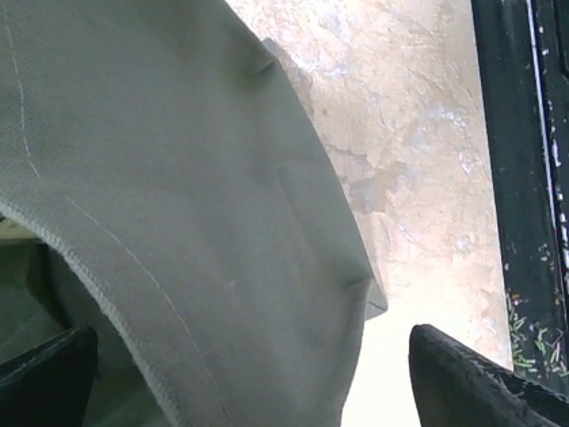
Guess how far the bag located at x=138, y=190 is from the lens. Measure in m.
0.147
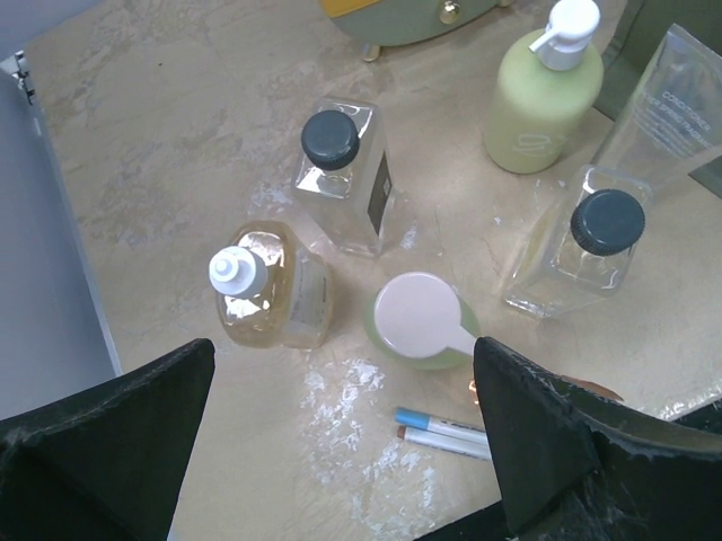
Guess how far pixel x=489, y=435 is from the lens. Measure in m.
0.132
